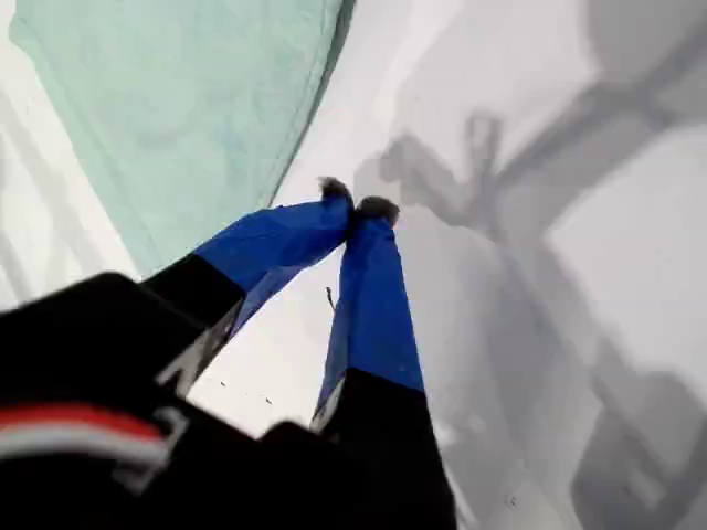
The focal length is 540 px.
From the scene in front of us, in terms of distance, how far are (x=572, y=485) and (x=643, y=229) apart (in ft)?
0.300

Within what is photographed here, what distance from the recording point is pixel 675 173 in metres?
0.139

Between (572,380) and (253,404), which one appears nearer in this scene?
(572,380)

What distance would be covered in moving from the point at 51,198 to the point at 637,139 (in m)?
0.435

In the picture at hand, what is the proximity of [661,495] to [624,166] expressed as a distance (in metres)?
0.100

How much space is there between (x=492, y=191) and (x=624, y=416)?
0.080 metres

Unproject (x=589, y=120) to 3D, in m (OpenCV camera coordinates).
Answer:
(0.065, -0.039, 0.149)

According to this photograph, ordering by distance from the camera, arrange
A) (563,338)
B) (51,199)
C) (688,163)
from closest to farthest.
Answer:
(688,163) < (563,338) < (51,199)

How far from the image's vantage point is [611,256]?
15.5cm

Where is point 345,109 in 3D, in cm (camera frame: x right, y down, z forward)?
(-0.2, -5.8, 20.1)

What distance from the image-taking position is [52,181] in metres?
0.431

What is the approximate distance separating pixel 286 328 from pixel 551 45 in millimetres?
179

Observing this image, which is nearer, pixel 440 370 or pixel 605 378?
pixel 605 378

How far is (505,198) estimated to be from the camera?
0.560ft

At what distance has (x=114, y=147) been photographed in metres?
0.330

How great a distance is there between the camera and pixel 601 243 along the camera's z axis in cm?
15.6

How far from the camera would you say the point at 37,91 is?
395 millimetres

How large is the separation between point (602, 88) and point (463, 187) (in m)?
0.050

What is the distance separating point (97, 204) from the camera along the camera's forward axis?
0.382 metres

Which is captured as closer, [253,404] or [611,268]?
[611,268]

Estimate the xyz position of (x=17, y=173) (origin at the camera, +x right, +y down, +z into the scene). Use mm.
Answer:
(-296, -81, 486)

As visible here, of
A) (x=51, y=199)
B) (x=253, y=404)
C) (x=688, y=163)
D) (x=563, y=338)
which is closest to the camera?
(x=688, y=163)

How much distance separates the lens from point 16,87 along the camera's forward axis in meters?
0.425
